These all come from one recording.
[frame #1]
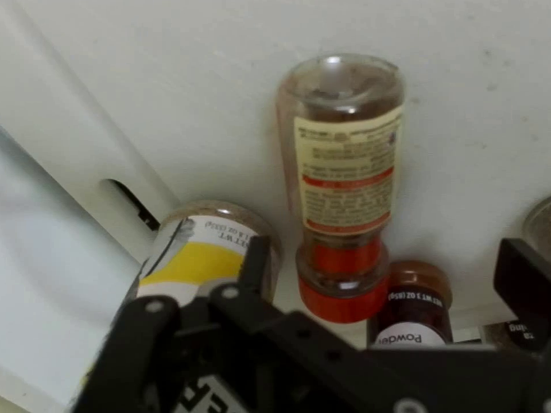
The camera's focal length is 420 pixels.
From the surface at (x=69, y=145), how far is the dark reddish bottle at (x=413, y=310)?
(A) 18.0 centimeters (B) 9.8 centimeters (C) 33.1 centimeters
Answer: A
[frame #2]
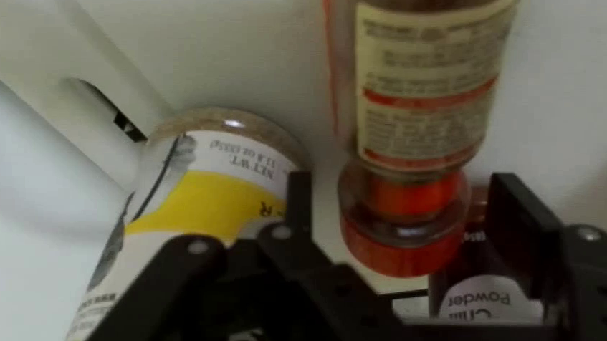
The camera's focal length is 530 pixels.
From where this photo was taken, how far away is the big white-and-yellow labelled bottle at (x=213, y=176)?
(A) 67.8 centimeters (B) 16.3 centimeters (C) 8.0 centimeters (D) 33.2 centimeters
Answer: B
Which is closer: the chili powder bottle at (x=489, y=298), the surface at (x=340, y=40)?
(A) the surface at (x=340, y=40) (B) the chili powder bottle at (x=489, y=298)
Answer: A
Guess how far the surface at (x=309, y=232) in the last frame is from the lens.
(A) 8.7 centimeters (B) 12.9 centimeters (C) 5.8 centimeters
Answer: B
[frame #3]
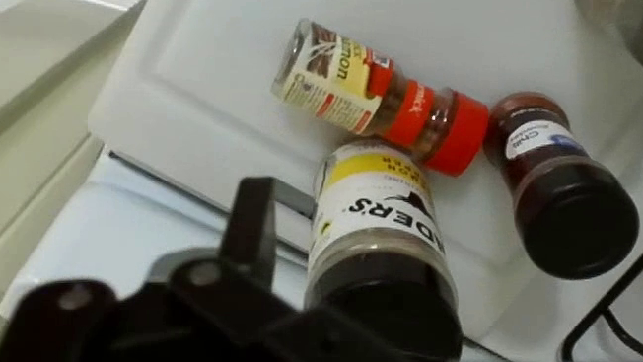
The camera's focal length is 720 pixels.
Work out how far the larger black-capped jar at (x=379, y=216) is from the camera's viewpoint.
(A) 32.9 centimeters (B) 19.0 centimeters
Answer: A
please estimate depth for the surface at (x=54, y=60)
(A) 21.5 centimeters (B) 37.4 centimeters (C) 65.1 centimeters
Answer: C
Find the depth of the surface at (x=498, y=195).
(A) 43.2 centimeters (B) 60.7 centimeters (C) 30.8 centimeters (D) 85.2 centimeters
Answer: A
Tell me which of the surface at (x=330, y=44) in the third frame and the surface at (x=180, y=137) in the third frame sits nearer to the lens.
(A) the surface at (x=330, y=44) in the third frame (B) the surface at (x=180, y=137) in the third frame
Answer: A
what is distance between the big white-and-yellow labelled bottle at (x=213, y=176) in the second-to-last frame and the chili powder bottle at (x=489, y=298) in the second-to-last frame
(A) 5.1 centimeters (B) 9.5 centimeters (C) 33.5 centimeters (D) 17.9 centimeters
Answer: B
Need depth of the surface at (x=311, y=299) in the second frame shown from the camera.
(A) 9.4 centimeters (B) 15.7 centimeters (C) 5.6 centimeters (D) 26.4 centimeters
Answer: A
